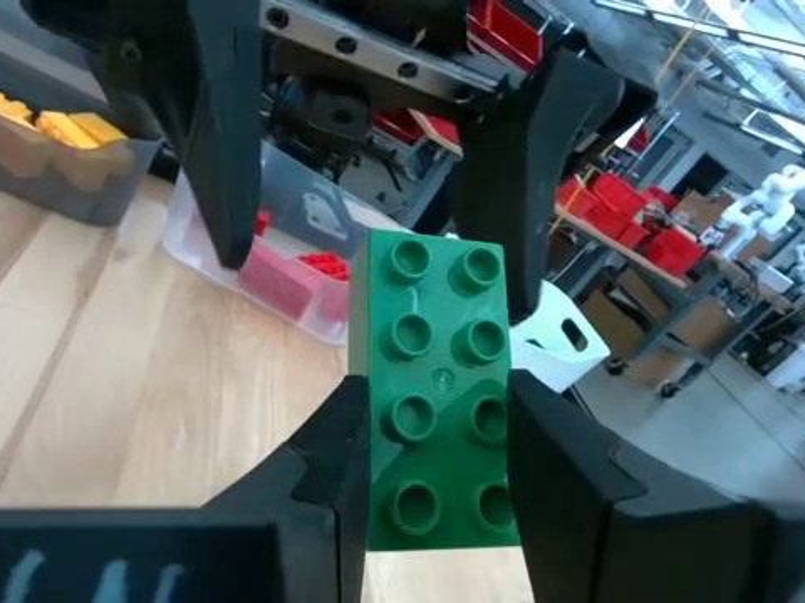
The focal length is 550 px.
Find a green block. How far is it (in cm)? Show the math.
Location: (430, 327)
Opposite edges: (424, 236), (437, 547)
Size in the image = √((437 - 424)² + (547 - 236)²) = 311 px
True size ≈ 5.6 cm
Distance from the camera = focal length × true size / size in the image = 550 × 5.6 / 311 = 9.9 cm
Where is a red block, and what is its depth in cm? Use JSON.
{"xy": [277, 278], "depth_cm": 41.6}
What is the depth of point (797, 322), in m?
4.574
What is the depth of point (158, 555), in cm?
3.6
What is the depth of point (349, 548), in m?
0.066
